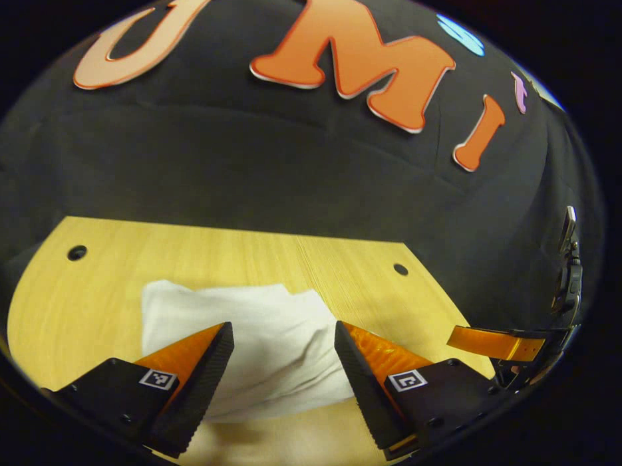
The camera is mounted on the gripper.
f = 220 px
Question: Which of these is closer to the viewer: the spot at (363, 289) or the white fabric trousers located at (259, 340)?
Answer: The white fabric trousers located at (259, 340).

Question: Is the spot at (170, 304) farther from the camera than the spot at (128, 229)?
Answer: No.

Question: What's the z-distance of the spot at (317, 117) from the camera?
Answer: 0.350 m.

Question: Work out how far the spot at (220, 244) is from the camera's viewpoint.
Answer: 0.448 m.

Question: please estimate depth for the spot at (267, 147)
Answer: 0.373 m.

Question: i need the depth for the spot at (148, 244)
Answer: 0.372 m.

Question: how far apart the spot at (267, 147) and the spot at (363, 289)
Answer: 0.405 m.

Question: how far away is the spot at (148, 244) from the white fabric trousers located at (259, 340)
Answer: 0.338 m.

